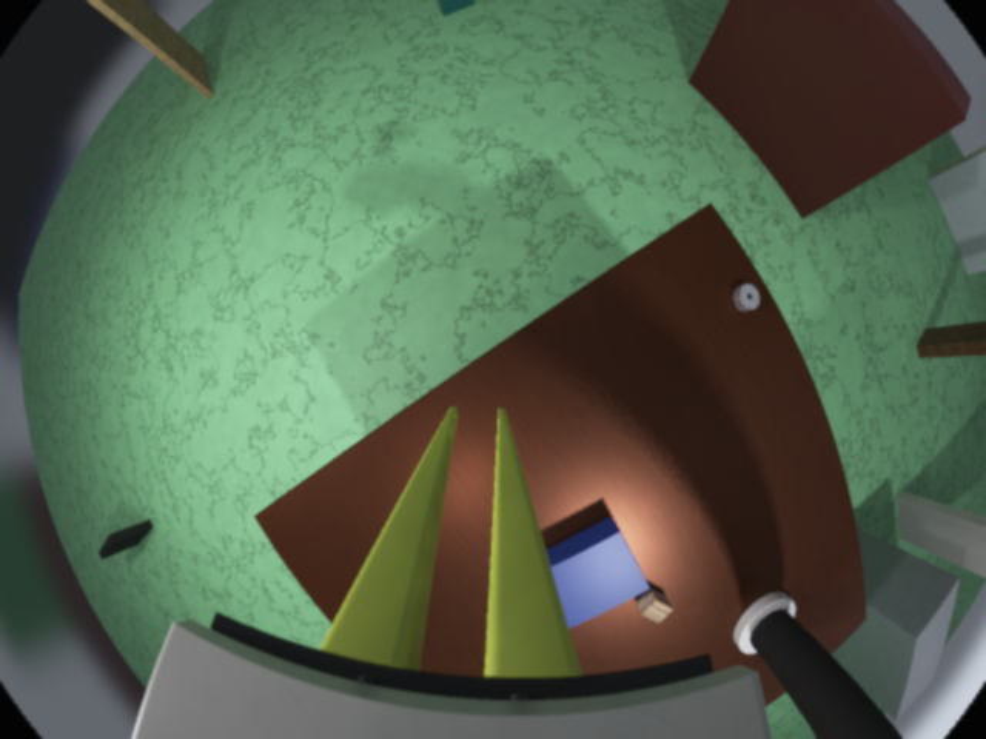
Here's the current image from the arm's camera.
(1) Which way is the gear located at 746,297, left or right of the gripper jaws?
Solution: That's right.
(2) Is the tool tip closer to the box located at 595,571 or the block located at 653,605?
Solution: The box is the nearer one.
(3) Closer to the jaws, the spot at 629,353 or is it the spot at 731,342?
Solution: I'd say the spot at 629,353.
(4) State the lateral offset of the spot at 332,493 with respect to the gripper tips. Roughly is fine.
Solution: I'd say 17 centimeters to the left.
